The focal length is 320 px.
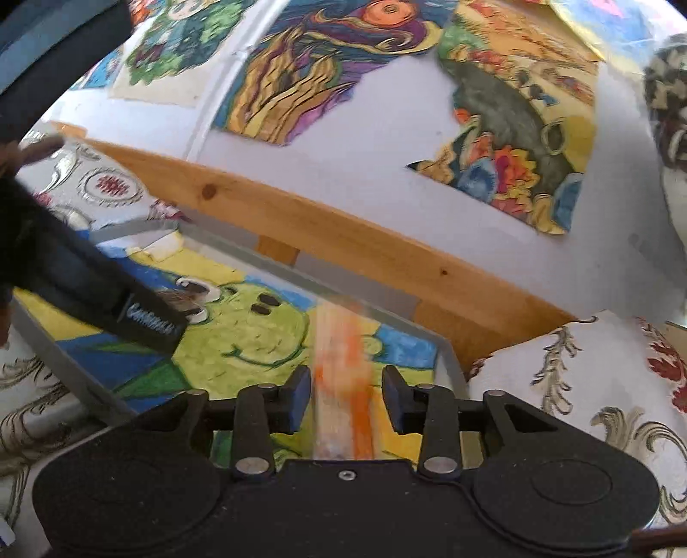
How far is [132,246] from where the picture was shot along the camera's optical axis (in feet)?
0.919

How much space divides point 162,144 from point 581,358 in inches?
23.52

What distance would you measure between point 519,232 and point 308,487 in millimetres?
412

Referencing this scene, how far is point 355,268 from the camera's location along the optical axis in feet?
1.097

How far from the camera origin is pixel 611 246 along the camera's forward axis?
350mm

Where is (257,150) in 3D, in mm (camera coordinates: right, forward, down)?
(-123, 394, -198)

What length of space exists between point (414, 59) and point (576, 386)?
434 mm

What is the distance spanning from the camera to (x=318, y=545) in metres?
0.035

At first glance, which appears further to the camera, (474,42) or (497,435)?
(474,42)

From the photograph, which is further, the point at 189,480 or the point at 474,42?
the point at 474,42

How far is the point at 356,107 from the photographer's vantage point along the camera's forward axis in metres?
0.372

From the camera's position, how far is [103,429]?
117mm

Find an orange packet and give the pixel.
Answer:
(344, 365)

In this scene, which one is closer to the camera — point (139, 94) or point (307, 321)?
point (307, 321)

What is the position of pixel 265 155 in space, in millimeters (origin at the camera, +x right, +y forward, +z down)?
(-112, 394, -189)

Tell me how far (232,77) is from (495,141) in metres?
0.390

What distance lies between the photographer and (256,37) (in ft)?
1.201

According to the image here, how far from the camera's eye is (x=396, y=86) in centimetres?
36.1
